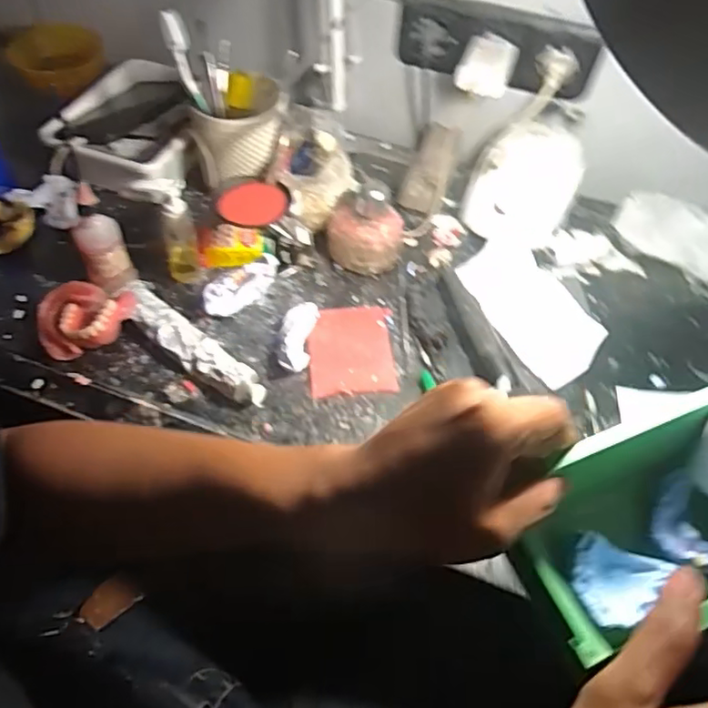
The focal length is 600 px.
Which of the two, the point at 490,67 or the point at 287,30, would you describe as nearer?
the point at 490,67

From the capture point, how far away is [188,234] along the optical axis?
1.822ft

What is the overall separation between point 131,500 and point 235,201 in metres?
0.285

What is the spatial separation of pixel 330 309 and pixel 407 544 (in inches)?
12.80

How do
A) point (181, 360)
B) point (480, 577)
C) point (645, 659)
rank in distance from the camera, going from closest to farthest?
point (645, 659), point (480, 577), point (181, 360)

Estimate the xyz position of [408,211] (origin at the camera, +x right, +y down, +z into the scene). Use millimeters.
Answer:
(61, -161, 678)

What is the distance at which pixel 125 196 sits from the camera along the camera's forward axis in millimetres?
664

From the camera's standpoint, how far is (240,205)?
0.523m

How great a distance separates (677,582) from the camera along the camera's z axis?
0.874 feet

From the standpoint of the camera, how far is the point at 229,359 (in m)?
0.523

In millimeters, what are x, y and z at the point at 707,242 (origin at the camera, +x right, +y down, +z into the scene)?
(377, -119, 640)

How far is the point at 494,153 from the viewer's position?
64.4cm

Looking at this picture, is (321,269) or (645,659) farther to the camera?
(321,269)

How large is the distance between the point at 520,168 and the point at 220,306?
34.4 centimetres

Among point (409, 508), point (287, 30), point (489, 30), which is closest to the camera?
point (409, 508)

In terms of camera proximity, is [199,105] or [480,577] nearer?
[480,577]

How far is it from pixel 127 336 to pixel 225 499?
0.277 meters

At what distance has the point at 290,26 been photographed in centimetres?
72.7

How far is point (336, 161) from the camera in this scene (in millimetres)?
597

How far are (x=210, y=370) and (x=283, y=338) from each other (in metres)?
0.070

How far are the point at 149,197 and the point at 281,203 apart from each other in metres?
0.214

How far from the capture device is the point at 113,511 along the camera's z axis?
347 mm

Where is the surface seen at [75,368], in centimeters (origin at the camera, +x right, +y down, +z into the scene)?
(-24.7, 1.3, 53.4)
